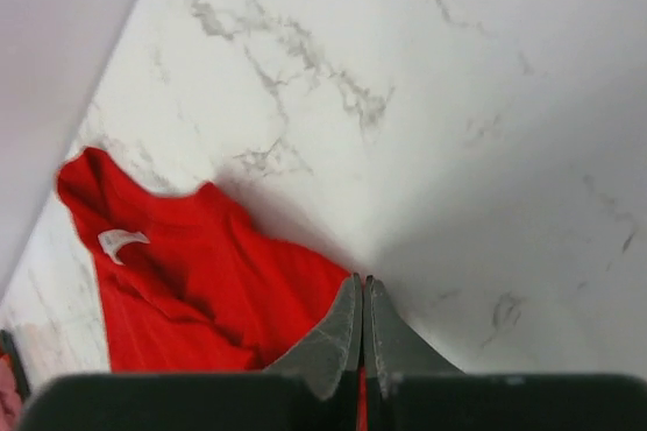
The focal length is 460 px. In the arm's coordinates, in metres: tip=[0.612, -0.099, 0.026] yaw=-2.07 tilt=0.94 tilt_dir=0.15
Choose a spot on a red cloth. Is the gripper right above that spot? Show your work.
Red cloth: pixel (205, 294)
Going straight down, the gripper lands at: (380, 283)
Offset right in the picture: about -0.103 m
Offset up in the picture: about -0.023 m
Picture right, in the arm's axes = (cos(yaw), sin(yaw)) = (cos(-2.07), sin(-2.07)) = (-0.479, -0.878)
Picture up, in the arm's axes = (-sin(yaw), cos(yaw)) = (0.878, -0.479)
Move = offset right * picture right + offset up * picture up = -0.103 * (-0.479, -0.878) + (-0.023) * (0.878, -0.479) = (0.029, 0.101) m
New position = tip + move = (0.612, -0.099) + (0.029, 0.101) = (0.641, 0.002) m
Distance to move = sqrt(0.029^2 + 0.101^2) = 0.105 m
Lined up (within 0.02 m)? 0.105 >= 0.02, so no
